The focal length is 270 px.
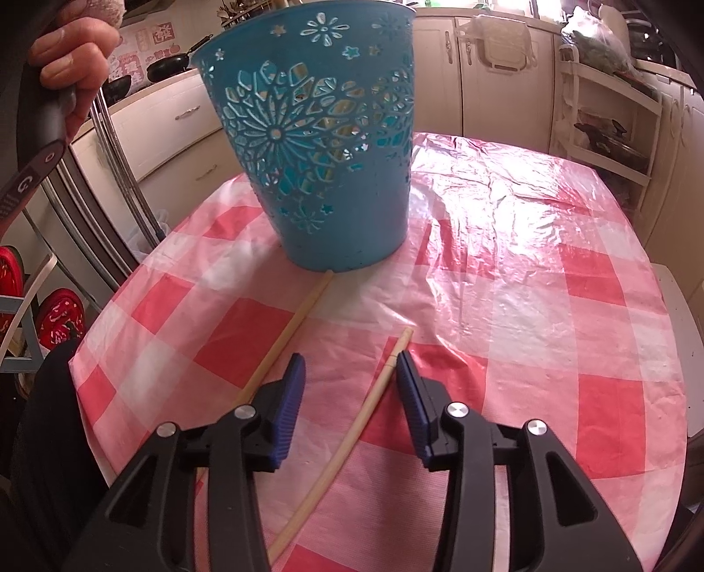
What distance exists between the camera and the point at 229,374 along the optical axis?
5.42 inches

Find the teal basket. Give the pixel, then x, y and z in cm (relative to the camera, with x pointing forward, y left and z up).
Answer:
(326, 145), at (11.1, 1.2, 6.9)

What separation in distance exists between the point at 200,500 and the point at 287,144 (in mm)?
176

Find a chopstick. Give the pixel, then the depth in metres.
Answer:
(374, 405), 0.115 metres

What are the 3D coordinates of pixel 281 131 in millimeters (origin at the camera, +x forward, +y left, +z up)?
(104, 32, 75)

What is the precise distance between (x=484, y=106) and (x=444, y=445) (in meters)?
1.119

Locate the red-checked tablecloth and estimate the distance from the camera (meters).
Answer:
(550, 273), 0.147 meters

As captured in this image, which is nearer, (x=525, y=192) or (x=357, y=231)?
(x=357, y=231)

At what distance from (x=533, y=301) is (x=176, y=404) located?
8.72 inches

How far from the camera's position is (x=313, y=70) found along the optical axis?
0.081 meters

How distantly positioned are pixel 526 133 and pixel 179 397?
1194mm

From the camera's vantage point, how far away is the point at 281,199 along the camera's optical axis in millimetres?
141

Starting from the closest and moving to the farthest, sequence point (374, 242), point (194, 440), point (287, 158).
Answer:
point (194, 440) → point (287, 158) → point (374, 242)

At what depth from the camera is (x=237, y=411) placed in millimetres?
77

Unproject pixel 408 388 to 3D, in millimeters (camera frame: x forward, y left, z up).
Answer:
(95, -21, -35)

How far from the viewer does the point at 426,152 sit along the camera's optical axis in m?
0.296

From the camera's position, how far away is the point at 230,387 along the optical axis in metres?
0.132

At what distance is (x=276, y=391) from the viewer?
0.302 ft

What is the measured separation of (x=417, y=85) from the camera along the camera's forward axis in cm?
80.2
